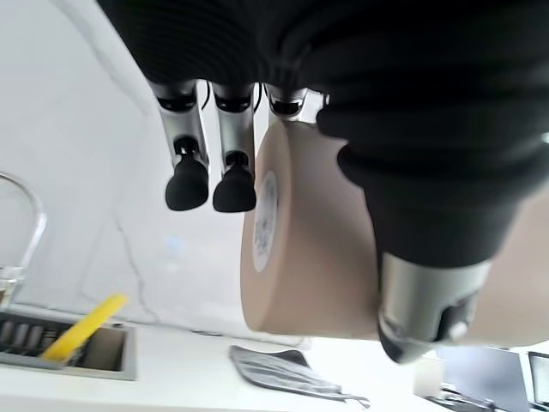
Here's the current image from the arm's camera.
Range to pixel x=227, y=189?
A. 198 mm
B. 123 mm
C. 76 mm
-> B
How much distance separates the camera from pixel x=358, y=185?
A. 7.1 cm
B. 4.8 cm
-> A
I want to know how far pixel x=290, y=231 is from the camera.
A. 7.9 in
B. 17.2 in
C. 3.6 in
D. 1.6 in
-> C
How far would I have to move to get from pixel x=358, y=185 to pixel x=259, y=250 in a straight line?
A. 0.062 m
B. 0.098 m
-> A
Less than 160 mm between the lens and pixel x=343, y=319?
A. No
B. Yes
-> B
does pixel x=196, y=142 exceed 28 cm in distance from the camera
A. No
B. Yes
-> A
